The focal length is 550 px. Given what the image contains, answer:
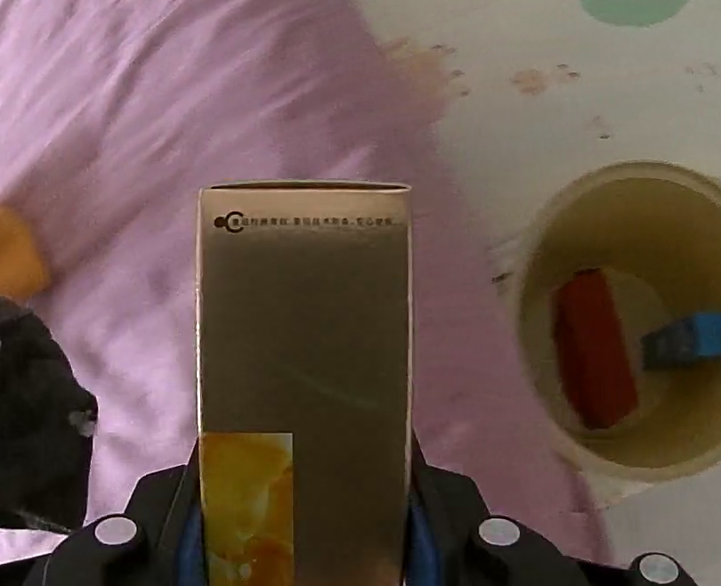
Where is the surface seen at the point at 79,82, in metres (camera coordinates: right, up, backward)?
(-0.206, 0.158, -0.347)

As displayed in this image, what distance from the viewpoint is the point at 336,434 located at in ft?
0.283

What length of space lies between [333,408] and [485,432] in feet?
0.543

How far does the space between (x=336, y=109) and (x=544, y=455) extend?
0.217 meters

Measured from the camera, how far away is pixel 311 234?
86 mm

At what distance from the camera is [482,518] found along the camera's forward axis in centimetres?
8.5

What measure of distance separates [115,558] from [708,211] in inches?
21.43

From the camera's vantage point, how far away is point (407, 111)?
1.024 feet

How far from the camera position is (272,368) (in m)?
0.085

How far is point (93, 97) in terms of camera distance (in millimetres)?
338

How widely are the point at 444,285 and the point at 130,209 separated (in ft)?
0.620

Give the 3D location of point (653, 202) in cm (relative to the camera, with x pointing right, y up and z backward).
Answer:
(29.6, 8.9, -48.8)

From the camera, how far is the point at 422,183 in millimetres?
285

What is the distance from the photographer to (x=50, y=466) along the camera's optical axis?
0.146 metres

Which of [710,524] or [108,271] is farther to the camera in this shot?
[710,524]

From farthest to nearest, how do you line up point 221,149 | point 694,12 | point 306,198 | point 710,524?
point 694,12 → point 710,524 → point 221,149 → point 306,198

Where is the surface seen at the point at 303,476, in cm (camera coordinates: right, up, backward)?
(-0.9, -3.0, -8.6)

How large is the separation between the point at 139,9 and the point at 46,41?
0.361 feet

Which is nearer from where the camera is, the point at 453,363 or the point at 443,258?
the point at 453,363

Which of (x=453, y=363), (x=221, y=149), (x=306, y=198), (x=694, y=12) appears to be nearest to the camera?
(x=306, y=198)

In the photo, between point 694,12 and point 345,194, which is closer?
point 345,194

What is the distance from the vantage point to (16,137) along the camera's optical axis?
364mm

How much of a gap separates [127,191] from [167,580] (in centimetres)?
28.6
